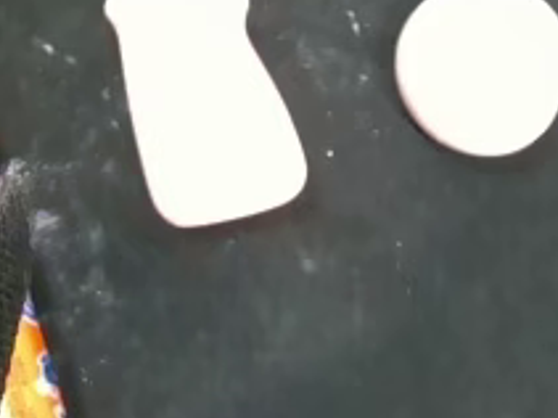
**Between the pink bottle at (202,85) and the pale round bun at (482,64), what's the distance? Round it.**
0.11 m

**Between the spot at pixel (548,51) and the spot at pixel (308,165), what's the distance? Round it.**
0.10 m

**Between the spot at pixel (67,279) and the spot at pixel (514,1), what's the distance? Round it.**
0.20 m

